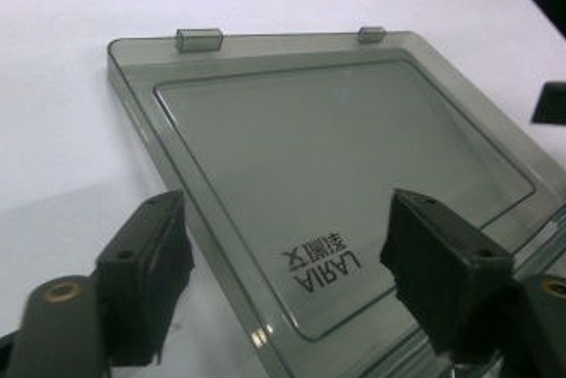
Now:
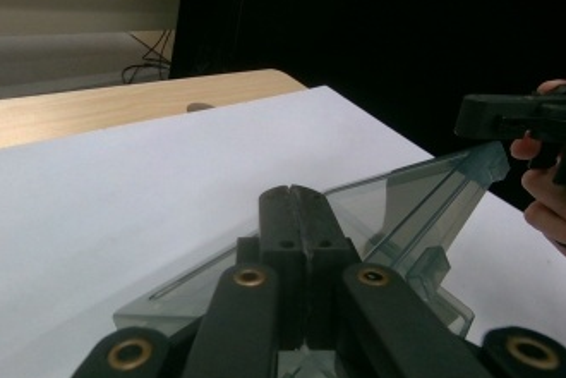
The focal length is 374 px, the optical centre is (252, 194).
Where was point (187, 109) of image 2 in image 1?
out of view
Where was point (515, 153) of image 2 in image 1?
moved
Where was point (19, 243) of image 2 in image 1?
[119, 143]
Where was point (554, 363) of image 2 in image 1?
on the gripper
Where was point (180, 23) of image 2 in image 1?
out of view
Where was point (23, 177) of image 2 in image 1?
[131, 19]
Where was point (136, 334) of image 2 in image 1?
on the gripper
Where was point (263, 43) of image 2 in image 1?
out of view
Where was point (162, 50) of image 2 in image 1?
out of view
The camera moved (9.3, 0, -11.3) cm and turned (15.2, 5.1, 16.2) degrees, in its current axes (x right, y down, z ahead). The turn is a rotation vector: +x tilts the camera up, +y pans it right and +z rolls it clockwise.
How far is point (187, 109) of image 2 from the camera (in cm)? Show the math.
In image 1: out of view, so can't triangulate
Estimated depth ≈ 47.0 cm
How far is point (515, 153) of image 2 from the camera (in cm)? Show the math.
In image 1: it moved, so can't triangulate
Estimated depth ≈ 24.9 cm
